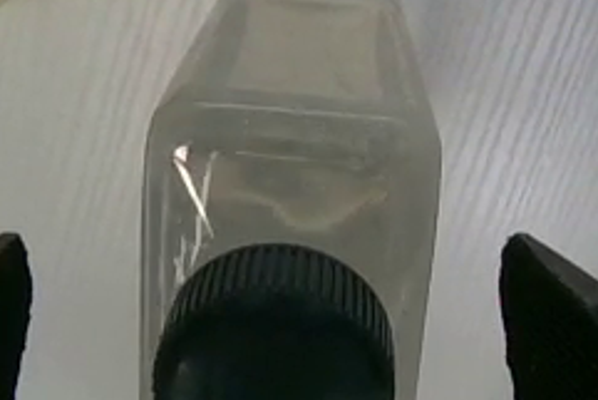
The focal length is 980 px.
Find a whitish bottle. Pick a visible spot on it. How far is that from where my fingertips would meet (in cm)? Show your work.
Where the fingertips would meet: pixel (260, 247), depth ~ 14.9 cm
Whitish bottle: pixel (291, 110), depth ~ 14.7 cm
Forward = object depth - fingertip depth = 14.7 - 14.9 = -0.2 cm
Right of the fingertips ~ 0.5 cm
Down from the fingertips ~ -2.1 cm
Total distance = sqrt(forward**2 + right**2 + down**2) = sqrt((-0.2)**2 + 0.5**2 + (-2.1)**2) = 2.2 cm
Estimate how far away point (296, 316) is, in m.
0.134
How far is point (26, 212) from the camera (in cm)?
32.8
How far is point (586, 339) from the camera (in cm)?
10.9
